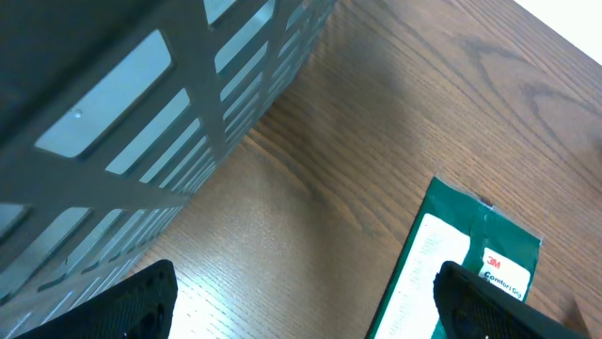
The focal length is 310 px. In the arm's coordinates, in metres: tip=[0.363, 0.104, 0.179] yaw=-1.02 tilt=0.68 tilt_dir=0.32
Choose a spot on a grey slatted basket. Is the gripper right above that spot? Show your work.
Grey slatted basket: pixel (111, 153)
Where the gripper would land: (262, 248)
Offset right in the picture ≈ -0.045 m
Offset up in the picture ≈ 0.029 m
Picture right, in the arm's axes = (cos(yaw), sin(yaw)) = (cos(-1.02), sin(-1.02)) = (0.523, -0.852)
Picture up, in the arm's axes = (-sin(yaw), cos(yaw)) = (0.852, 0.523)
Move = offset right × picture right + offset up × picture up = -0.045 × (0.523, -0.852) + 0.029 × (0.852, 0.523) = (0.001, 0.054) m
Goal = tip + move = (0.363, 0.104) + (0.001, 0.054) = (0.364, 0.158) m
Distance to move = √(0.001² + 0.054²) = 0.054 m
Lined up (within 0.02 m)? 0.054 ≥ 0.02, so no
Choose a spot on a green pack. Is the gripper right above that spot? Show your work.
Green pack: pixel (463, 234)
Where the gripper would land: (262, 248)
Offset right in the picture ≈ 0.199 m
Offset up in the picture ≈ 0.014 m
Picture right, in the arm's axes = (cos(yaw), sin(yaw)) = (cos(-1.02), sin(-1.02)) = (0.523, -0.852)
Picture up, in the arm's axes = (-sin(yaw), cos(yaw)) = (0.852, 0.523)
Move = offset right × picture right + offset up × picture up = 0.199 × (0.523, -0.852) + 0.014 × (0.852, 0.523) = (0.116, -0.162) m
Goal = tip + move = (0.363, 0.104) + (0.116, -0.162) = (0.479, -0.058) m
Distance to move = √(0.116² + (-0.162)²) = 0.199 m
Lined up (within 0.02 m)? 0.199 ≥ 0.02, so no
